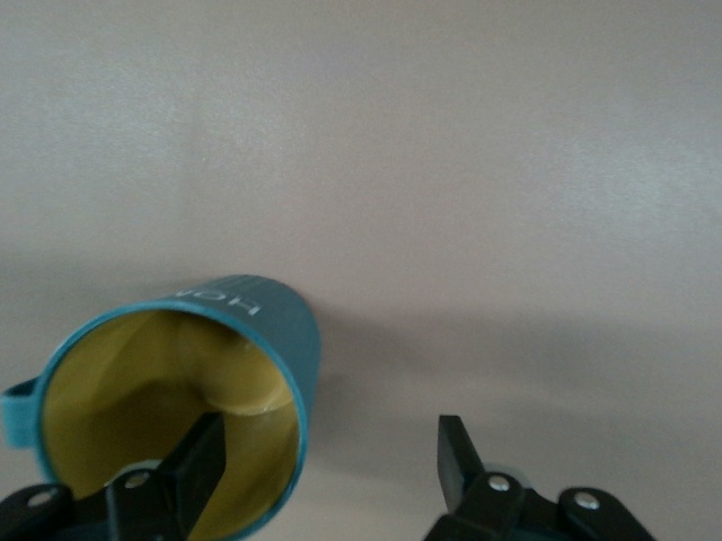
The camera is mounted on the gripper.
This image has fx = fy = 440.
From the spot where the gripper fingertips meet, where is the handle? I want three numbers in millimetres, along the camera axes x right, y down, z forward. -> -98, -19, -27
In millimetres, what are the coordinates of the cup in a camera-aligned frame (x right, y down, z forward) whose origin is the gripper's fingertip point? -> -58, -23, 58
